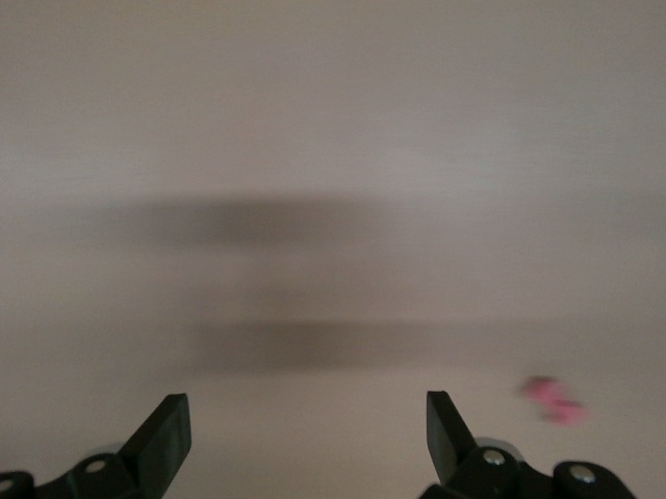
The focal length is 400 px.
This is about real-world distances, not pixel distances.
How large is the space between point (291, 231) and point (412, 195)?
0.08m

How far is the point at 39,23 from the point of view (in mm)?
244

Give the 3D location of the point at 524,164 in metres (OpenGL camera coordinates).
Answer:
(0.114, 0.052, -0.240)

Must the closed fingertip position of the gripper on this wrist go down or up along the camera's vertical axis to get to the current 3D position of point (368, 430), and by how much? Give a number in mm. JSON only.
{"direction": "down", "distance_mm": 61}

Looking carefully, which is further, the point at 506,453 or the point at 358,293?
the point at 358,293

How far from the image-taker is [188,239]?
0.26m

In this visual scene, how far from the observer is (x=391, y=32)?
0.766ft

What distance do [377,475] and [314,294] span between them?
134 mm

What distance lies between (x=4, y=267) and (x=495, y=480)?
0.32 meters

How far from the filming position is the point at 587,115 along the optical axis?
0.770ft

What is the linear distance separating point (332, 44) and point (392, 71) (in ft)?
0.13

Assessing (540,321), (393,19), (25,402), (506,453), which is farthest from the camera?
(25,402)

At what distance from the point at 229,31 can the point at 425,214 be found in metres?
0.16

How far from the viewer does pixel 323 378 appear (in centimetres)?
26.6

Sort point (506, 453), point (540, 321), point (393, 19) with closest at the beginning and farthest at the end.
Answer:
point (506, 453)
point (393, 19)
point (540, 321)

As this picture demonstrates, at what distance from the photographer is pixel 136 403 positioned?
276 mm

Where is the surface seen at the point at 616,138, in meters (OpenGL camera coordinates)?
(0.166, 0.067, -0.236)

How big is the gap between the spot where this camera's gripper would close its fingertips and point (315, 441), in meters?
0.13

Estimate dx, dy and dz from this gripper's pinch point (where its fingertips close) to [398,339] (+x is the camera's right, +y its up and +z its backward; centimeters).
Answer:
(5.1, 0.3, -9.6)

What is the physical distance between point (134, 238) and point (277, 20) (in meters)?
0.16

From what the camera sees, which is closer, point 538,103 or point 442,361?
point 538,103

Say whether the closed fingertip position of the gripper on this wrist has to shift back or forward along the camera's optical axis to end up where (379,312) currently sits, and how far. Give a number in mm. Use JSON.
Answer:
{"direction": "forward", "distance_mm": 94}

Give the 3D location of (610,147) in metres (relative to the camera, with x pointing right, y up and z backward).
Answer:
(0.163, 0.062, -0.237)

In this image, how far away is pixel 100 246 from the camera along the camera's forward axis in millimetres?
262

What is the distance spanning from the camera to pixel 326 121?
0.796 ft

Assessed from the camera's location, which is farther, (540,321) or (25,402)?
(25,402)

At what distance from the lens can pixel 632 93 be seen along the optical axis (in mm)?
232
